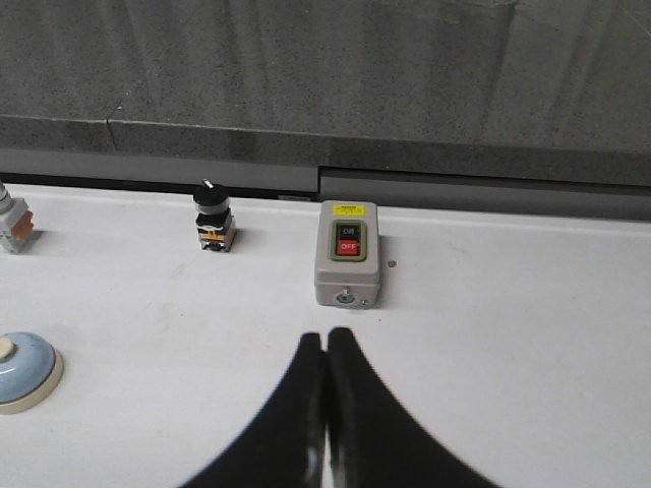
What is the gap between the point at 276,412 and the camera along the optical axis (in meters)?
0.079

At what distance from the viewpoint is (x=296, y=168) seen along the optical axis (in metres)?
0.566

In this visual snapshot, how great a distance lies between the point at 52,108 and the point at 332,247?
341 mm

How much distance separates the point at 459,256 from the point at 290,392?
1.519 feet

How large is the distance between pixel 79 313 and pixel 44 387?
0.266 ft

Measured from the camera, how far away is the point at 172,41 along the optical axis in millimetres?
685

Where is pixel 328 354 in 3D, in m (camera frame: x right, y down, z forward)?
(0.001, 0.024, 0.099)

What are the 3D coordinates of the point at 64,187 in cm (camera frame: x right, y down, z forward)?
(-30.6, -5.3, 60.0)

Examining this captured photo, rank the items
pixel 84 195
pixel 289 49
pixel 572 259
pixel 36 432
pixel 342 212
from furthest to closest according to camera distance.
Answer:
pixel 289 49 → pixel 84 195 → pixel 572 259 → pixel 342 212 → pixel 36 432

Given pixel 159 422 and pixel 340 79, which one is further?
pixel 340 79

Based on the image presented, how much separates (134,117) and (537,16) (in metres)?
0.629

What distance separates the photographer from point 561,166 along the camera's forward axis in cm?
51.6

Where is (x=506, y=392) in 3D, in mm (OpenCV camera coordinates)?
(149, 130, 409)

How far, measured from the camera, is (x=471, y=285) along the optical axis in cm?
49.5

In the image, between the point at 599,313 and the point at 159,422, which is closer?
the point at 159,422

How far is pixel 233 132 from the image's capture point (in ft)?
1.709

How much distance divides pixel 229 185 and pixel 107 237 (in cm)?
14.4

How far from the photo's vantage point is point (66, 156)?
1.895 feet

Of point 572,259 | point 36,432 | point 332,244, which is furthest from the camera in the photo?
point 572,259

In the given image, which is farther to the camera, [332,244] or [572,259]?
[572,259]

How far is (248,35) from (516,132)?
1.297 feet

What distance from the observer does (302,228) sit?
551 millimetres

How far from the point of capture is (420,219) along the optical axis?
567 mm
